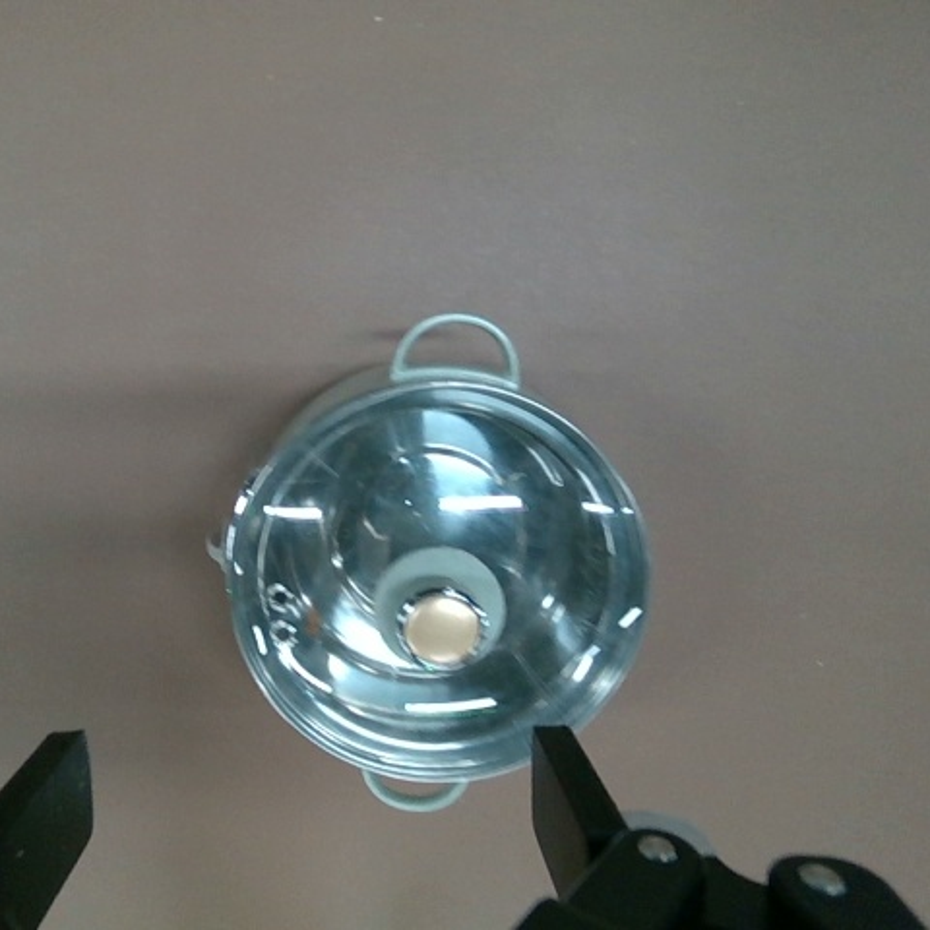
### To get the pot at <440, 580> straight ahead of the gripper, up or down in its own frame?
down

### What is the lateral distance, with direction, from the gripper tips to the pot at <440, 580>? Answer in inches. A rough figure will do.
right 2

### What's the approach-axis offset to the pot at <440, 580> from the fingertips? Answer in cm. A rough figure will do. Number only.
22

